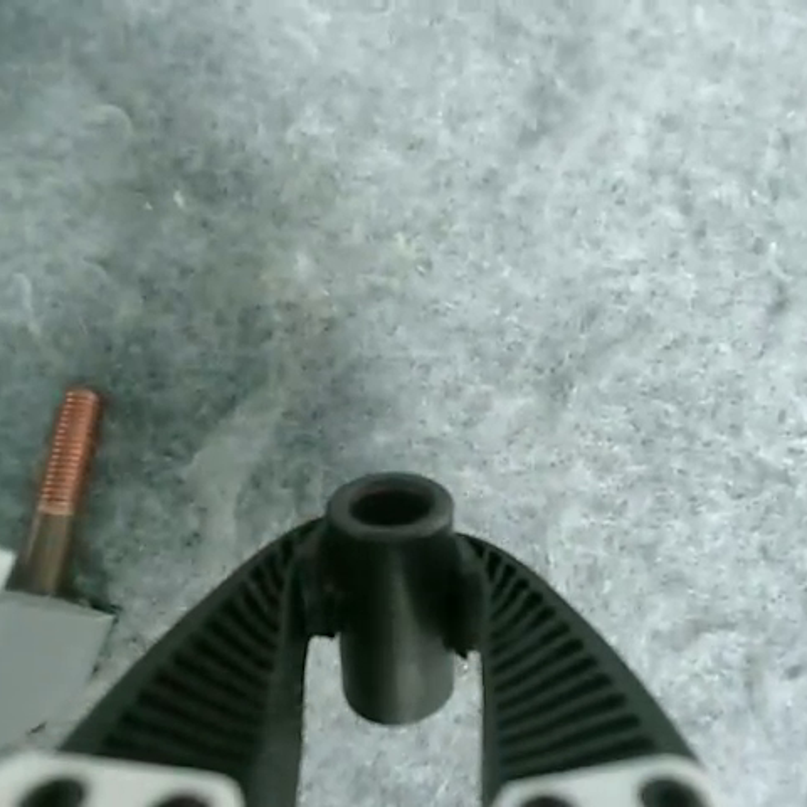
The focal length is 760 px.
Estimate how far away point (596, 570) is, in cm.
18.1
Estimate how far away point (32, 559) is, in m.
0.163
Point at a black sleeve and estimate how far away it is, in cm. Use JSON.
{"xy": [390, 590], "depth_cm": 11.1}
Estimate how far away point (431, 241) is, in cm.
19.4
